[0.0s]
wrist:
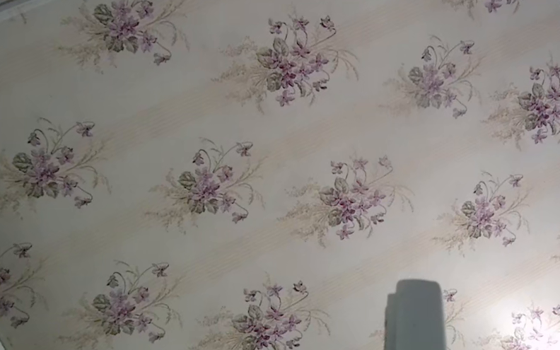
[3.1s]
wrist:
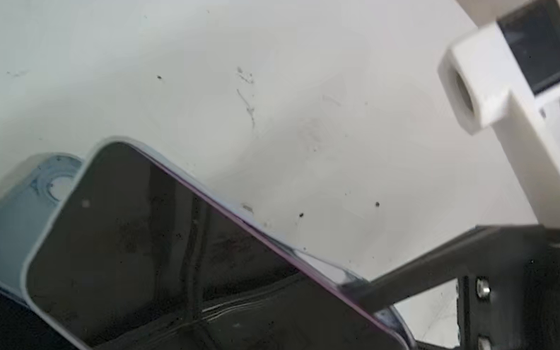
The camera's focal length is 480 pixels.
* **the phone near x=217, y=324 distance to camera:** 0.18 meters
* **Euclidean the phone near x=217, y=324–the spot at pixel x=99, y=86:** 0.22 meters
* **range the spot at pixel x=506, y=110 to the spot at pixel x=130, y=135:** 0.24 meters
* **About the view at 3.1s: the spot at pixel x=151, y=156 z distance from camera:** 0.19 meters
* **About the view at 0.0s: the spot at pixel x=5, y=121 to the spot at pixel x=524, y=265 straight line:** 0.80 meters
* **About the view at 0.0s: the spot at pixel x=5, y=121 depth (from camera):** 0.83 meters
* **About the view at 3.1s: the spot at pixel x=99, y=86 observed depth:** 0.35 meters
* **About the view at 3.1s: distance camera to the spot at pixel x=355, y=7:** 0.47 meters
